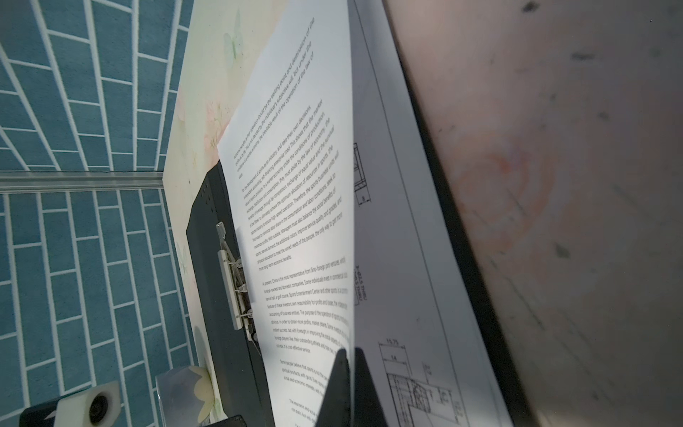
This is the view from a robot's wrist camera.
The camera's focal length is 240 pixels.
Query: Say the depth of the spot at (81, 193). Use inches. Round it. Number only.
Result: 22
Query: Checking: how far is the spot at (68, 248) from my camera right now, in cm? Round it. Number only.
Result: 51
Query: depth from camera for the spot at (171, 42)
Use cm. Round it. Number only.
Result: 34
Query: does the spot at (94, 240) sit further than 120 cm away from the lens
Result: no
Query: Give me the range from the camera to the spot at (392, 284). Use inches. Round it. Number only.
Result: 4
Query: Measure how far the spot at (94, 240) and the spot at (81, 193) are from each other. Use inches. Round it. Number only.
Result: 4
